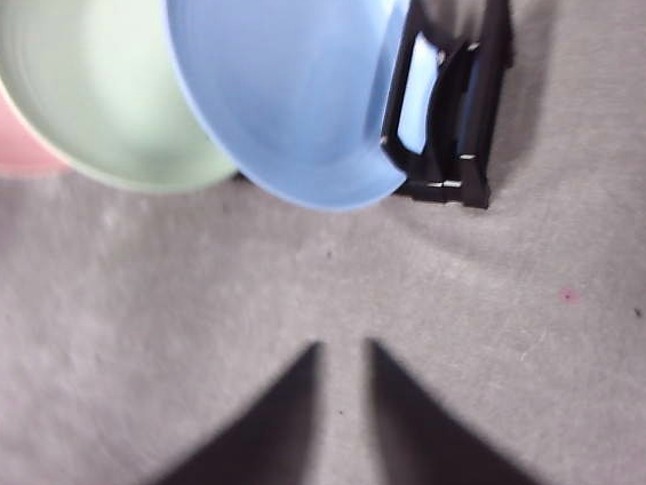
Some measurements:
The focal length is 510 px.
- Which way is the pink plate at 4,148, left or right of the gripper jaws?
- left
- fingers -> the blue plate at 285,45: lateral, vertical, depth in inches? Roughly is fine.
- left by 1 inch, up by 3 inches, forward by 9 inches
- How much does the wrist need to advance for the fingertips to be even with the pink plate at 4,148 in inches? Roughly is fine.
- 11 inches
